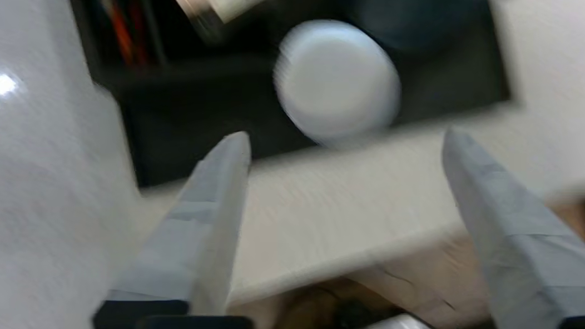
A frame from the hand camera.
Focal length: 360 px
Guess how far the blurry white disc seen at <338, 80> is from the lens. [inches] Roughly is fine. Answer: around 13in
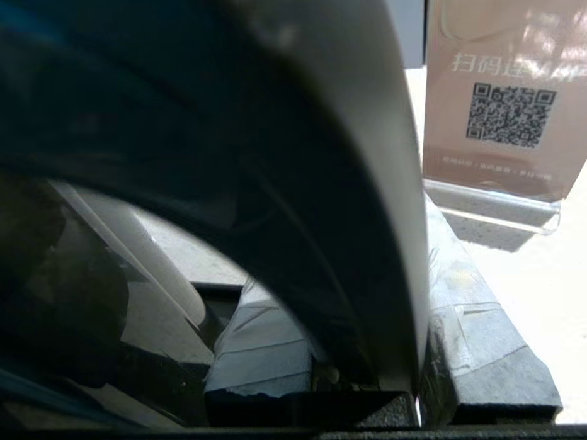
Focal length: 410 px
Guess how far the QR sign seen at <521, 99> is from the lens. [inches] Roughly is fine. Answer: around 9in
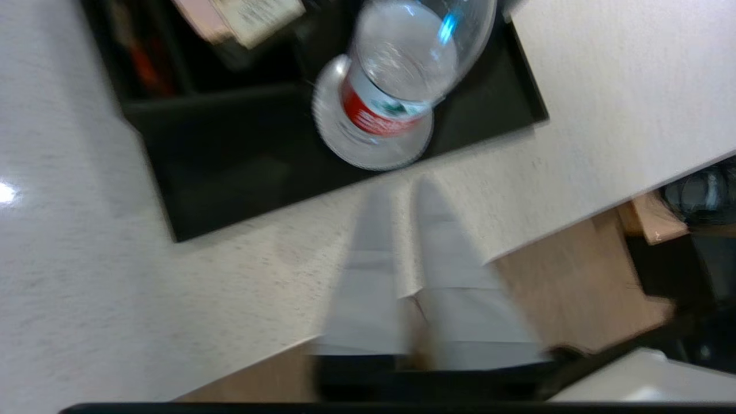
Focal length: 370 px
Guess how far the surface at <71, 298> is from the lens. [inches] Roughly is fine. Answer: around 11in
